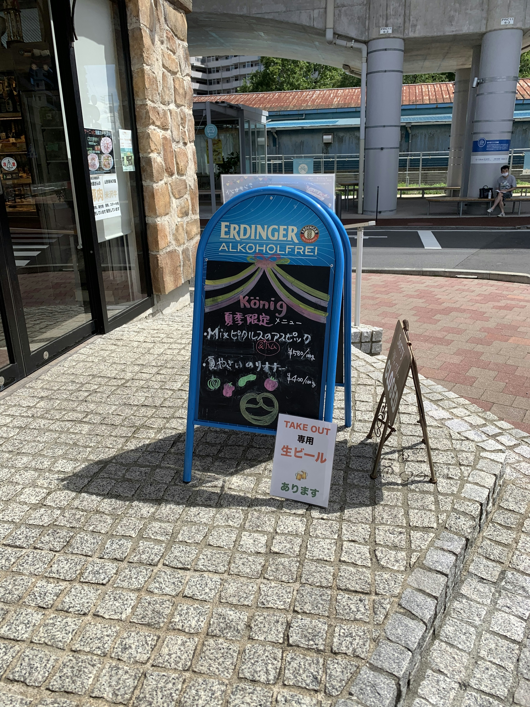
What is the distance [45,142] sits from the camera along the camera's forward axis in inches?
178

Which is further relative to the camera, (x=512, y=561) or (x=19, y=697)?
(x=512, y=561)

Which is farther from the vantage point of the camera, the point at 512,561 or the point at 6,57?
the point at 6,57

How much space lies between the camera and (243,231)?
272 cm

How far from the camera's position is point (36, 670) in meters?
1.85

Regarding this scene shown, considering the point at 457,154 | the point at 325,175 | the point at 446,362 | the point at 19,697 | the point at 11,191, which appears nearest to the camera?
the point at 19,697

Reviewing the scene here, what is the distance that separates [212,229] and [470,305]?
201 inches

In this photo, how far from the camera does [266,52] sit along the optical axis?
70.9 ft

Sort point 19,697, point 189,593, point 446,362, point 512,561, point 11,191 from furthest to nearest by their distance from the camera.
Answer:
1. point 446,362
2. point 11,191
3. point 512,561
4. point 189,593
5. point 19,697

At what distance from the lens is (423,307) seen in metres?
6.96

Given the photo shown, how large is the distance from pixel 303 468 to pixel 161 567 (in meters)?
0.80

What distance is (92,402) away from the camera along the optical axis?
375 centimetres

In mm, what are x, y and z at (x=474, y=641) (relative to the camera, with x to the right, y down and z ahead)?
(832, 1144, 2195)

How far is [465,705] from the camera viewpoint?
1942 millimetres

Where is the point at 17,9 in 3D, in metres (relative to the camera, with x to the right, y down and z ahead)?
(-1.87, -2.59, 4.16)

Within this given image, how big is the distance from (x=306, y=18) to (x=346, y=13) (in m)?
1.19

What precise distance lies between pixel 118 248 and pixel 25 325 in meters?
1.52

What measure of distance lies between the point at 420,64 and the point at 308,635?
23.7 metres

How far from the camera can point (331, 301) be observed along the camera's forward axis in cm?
266

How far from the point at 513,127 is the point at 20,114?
28.8m

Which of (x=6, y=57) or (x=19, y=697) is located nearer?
(x=19, y=697)

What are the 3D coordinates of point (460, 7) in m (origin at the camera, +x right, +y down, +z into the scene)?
(5.57, -9.85, 15.74)

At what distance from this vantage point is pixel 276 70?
42875 mm
